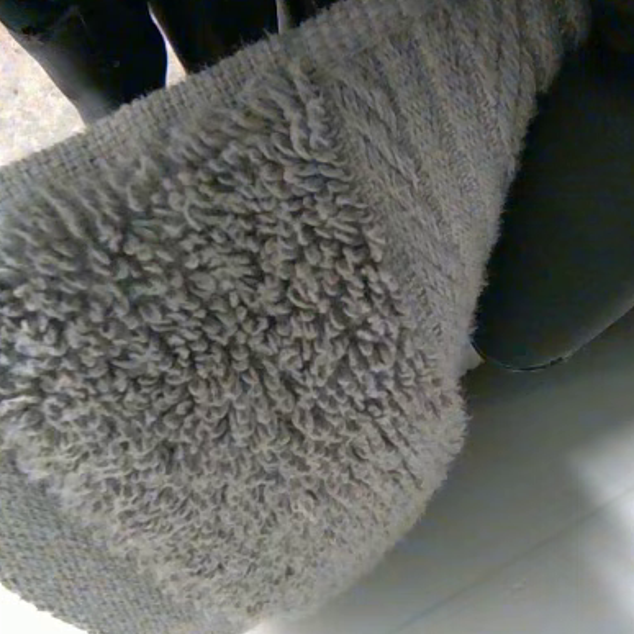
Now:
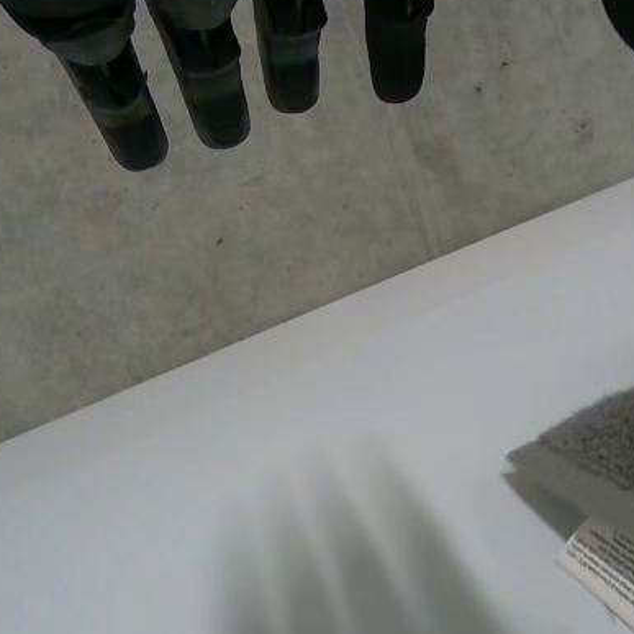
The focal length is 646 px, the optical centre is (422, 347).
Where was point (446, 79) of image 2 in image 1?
out of view
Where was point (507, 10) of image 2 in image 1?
out of view
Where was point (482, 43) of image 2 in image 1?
out of view
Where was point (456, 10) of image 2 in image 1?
out of view
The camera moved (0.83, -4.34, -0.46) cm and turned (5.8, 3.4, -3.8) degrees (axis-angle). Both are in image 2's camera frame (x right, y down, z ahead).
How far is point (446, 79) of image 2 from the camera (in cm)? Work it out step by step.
Match in image 1: out of view, so can't triangulate
Depth ≈ 66.3 cm
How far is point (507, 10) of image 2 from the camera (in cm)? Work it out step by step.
Match in image 1: out of view, so can't triangulate
Depth ≈ 66.6 cm
